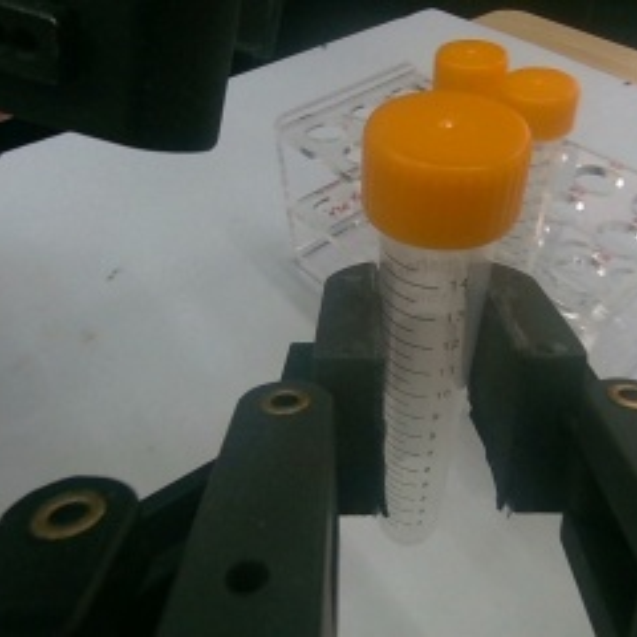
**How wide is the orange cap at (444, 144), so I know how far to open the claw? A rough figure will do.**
approx. 18 millimeters

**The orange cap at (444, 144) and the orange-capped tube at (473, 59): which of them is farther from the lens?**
the orange-capped tube

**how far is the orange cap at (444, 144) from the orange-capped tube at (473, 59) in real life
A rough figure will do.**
approx. 112 millimeters

